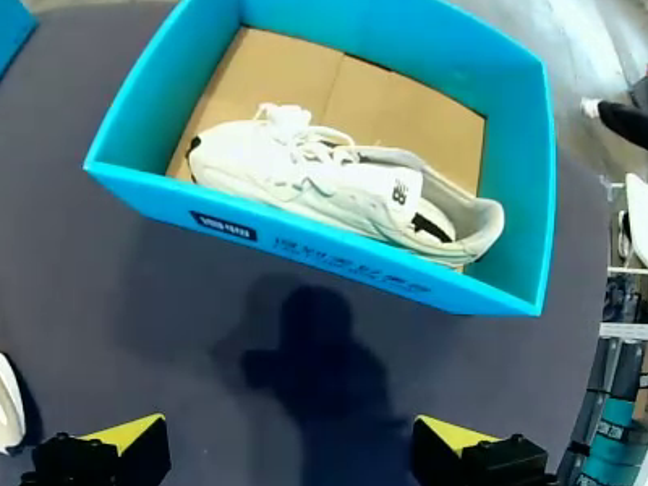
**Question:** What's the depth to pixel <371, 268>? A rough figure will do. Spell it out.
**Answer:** twenty-seven centimetres

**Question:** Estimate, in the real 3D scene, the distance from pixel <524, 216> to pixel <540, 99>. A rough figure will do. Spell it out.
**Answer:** fourteen centimetres

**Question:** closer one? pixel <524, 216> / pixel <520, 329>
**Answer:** pixel <524, 216>

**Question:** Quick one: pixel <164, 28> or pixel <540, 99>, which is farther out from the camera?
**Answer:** pixel <540, 99>

